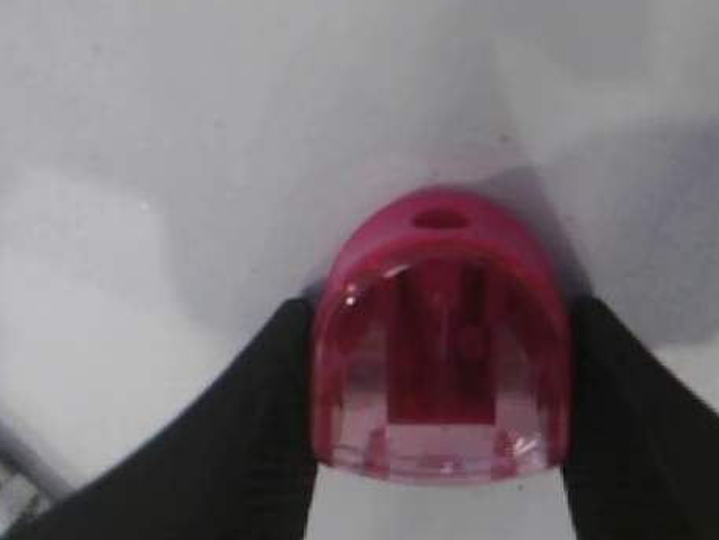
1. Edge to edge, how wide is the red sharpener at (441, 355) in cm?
3.4
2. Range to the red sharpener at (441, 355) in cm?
10.4
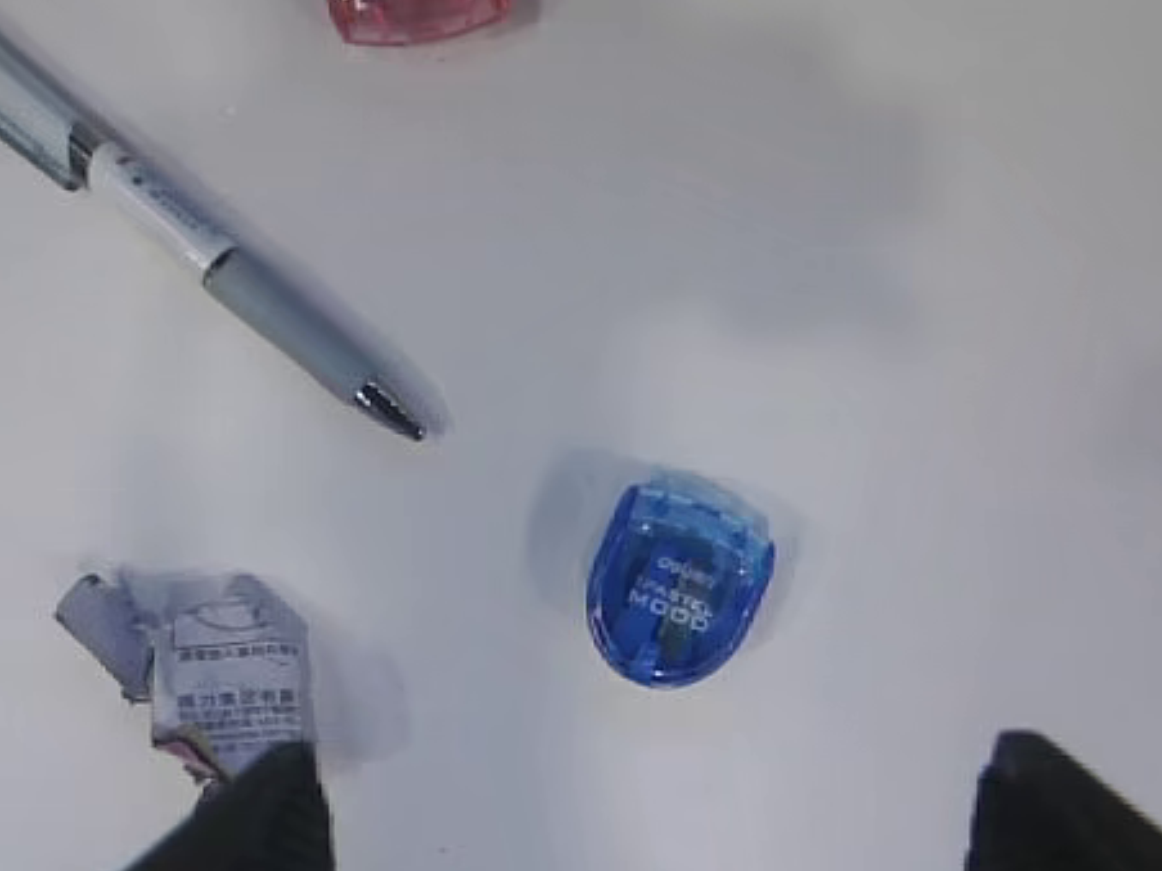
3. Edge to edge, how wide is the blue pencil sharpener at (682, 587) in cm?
3.6
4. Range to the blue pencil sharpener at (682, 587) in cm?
26.7
